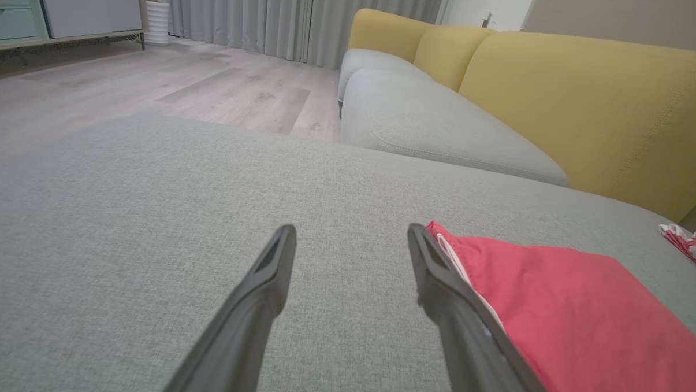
What's the camera's distance to the spot at (657,254)? 33.8 cm
Depth to the low cabinet at (50,13), please. 151.0 cm
How far apart, point to point, are the low cabinet at (50,13) and the spot at (657,254)? 261.0 cm
Can you tell how far the spot at (397,247) is from the camera? 25.2 cm
Can you tell if the spot at (618,300) is closer to the camera than the spot at (223,15)? Return a boolean. True
